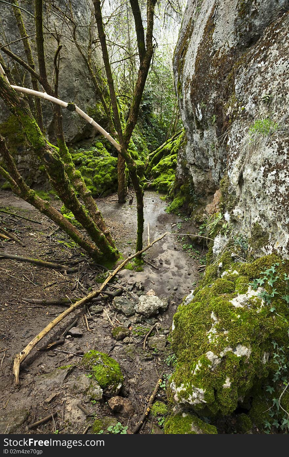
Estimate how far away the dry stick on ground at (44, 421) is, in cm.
234.8
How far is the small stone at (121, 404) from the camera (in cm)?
265.2
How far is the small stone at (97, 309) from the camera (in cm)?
449.6
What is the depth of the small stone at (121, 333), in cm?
393.6
